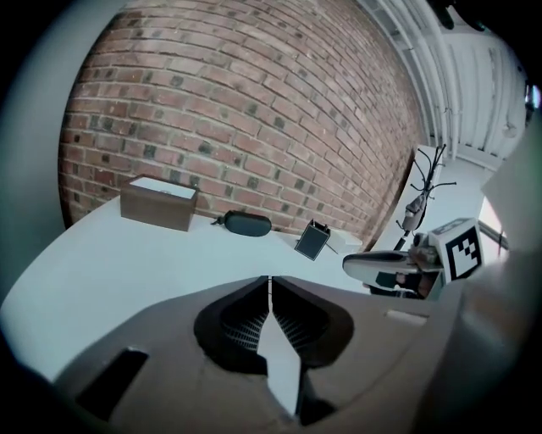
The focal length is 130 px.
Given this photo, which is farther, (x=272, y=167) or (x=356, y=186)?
(x=356, y=186)

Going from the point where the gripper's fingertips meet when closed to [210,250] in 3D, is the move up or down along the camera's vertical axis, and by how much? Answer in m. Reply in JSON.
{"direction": "down", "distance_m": 0.038}

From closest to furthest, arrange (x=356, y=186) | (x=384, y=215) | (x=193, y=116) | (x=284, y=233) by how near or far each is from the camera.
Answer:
(x=193, y=116)
(x=284, y=233)
(x=356, y=186)
(x=384, y=215)

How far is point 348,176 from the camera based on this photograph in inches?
24.19

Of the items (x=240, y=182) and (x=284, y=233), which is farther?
(x=284, y=233)

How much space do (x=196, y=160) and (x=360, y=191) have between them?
2.872 ft

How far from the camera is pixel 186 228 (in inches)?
12.19

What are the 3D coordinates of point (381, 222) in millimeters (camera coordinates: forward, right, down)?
(1067, 1122, 84)

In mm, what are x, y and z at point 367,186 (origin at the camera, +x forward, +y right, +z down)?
(717, 629, -180)

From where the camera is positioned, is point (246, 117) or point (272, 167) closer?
point (246, 117)

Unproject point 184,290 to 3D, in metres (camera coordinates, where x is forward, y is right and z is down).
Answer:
(0.180, -0.153, 0.134)

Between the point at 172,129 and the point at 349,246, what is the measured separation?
34.64 inches

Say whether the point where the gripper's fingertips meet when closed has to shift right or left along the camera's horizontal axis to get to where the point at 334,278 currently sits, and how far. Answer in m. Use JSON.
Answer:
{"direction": "right", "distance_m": 0.214}

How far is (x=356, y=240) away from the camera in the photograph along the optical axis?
0.673 meters

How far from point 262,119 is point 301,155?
20.1cm

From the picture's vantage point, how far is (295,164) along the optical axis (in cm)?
47.9

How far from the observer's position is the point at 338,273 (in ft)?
1.409

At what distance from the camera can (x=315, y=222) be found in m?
0.504

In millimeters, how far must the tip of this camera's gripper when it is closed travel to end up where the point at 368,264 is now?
122

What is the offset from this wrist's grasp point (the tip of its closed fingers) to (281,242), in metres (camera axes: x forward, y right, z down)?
(0.376, 0.032, 0.057)

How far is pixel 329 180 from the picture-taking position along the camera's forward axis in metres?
0.580

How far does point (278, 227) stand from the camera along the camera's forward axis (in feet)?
1.915

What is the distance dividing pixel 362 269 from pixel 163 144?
21.62 inches

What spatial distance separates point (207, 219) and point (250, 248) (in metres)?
0.183

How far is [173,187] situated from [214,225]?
183 mm

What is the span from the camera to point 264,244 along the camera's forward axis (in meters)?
0.428

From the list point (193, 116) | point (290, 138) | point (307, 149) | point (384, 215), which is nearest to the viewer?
point (193, 116)
